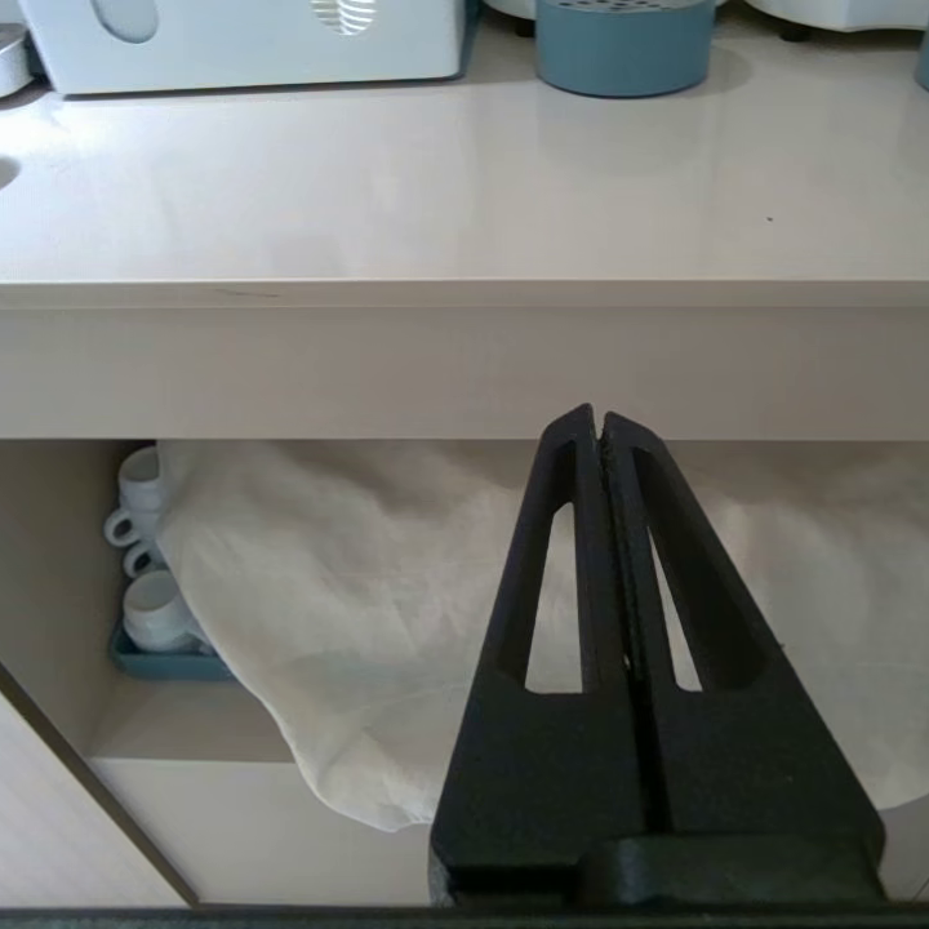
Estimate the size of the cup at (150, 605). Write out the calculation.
Real span ≈ 7.7 cm
Endpoints: (136, 578), (175, 652)
Apparent span = sqrt((175 - 136)^2 + (652 - 578)^2) = 84 px
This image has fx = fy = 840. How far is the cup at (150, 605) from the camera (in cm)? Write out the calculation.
Distance from the camera = focal length * real span / apparent span = 840 * 7.7 / 84 = 77.0 cm
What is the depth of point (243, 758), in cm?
74.9
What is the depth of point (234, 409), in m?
0.45
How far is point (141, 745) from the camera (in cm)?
75.8
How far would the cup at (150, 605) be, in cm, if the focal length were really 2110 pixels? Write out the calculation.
Distance from the camera = focal length * real span / apparent span = 2110 * 7.7 / 84 = 193.4 cm
